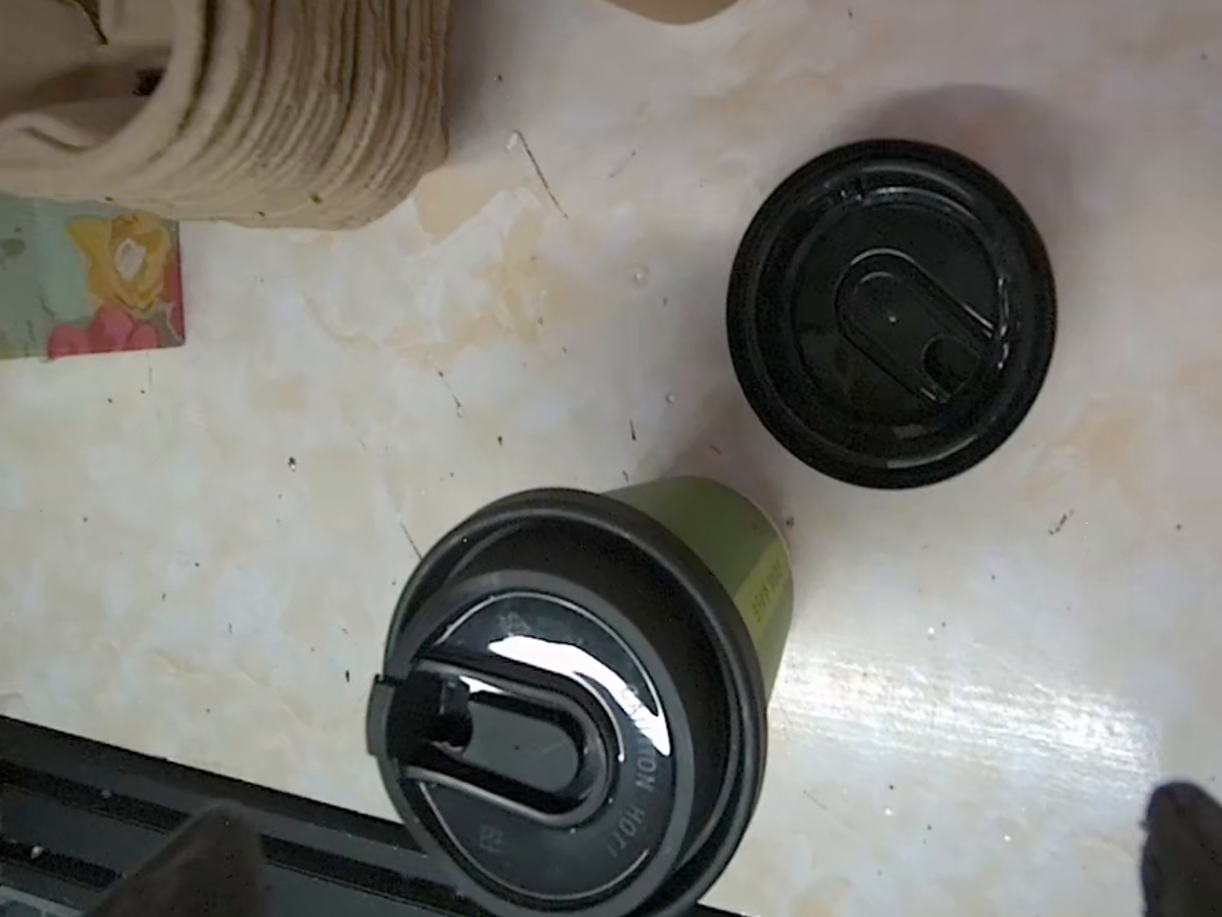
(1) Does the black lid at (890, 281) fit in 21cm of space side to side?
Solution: yep
